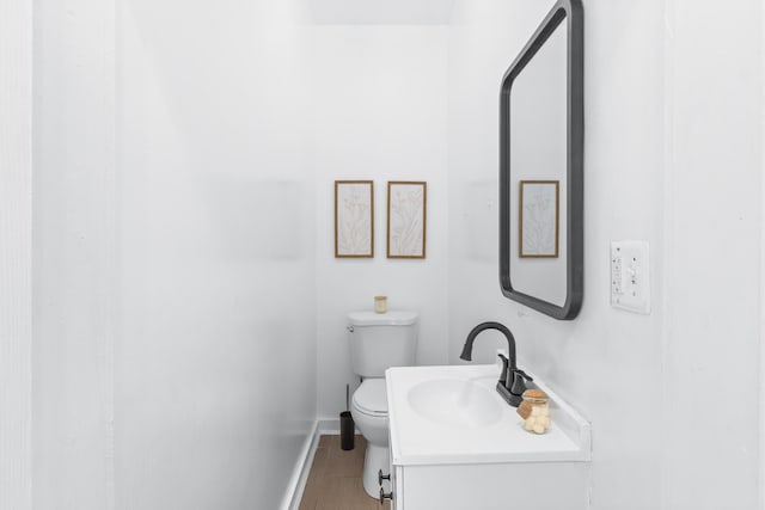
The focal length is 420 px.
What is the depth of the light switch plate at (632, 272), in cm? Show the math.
Endpoints: (630, 240), (630, 311)
True size ≈ 12.7 cm
Size in pixels = 311 - 240 = 71 px
Depth = focal length × true size / size in pixels = 420 × 12.7 / 71 = 75.1 cm
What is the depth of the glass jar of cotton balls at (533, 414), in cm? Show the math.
Endpoints: (533, 388), (533, 433)
True size ≈ 10.7 cm
Size in pixels = 433 - 388 = 45 px
Depth = focal length × true size / size in pixels = 420 × 10.7 / 45 = 99.9 cm
